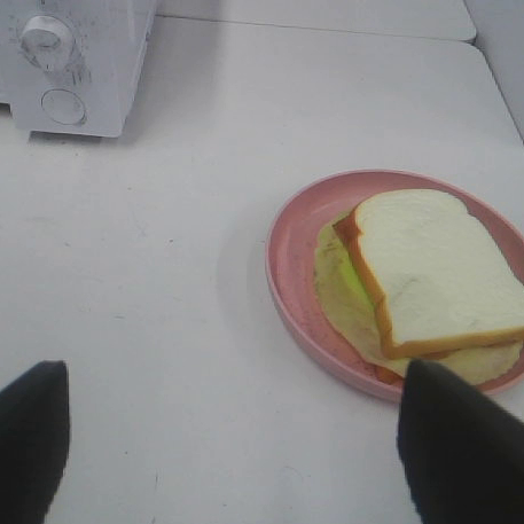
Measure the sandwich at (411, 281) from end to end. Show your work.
Physical size ≈ 14.9 cm
Endpoints: (359, 204), (481, 383)
Apparent size = sqrt((481 - 359)^2 + (383 - 204)^2) = 217 px
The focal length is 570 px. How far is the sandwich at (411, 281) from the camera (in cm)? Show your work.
Depth = focal length * physical size / apparent size = 570 * 14.9 / 217 = 39.1 cm
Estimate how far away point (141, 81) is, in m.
0.596
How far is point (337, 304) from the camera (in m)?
0.408
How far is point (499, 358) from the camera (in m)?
0.386
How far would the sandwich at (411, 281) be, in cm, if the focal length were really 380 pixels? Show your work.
Depth = focal length * physical size / apparent size = 380 * 14.9 / 217 = 26.1 cm
